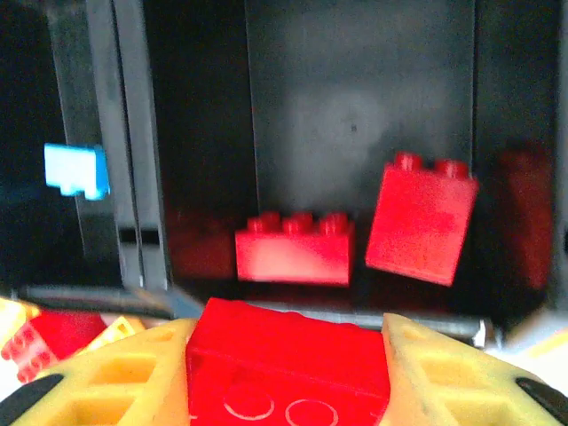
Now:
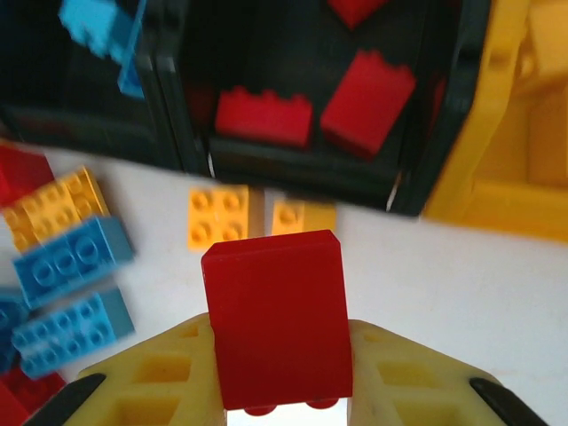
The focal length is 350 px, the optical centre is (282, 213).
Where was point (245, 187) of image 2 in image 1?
hidden
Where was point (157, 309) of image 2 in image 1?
out of view
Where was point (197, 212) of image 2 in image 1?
hidden
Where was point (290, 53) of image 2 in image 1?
[303, 143]
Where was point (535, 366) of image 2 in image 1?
out of view
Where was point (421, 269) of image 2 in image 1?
hidden
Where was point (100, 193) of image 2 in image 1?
hidden
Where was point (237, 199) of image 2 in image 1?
hidden
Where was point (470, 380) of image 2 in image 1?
on the gripper
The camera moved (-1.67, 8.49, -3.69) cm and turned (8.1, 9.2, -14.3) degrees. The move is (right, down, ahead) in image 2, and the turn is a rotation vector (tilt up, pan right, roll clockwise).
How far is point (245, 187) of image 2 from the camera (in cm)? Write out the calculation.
Match in image 1: hidden, so can't triangulate
Depth ≈ 17.4 cm
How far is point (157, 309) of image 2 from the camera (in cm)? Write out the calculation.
Match in image 1: out of view, so can't triangulate
Depth ≈ 21.8 cm
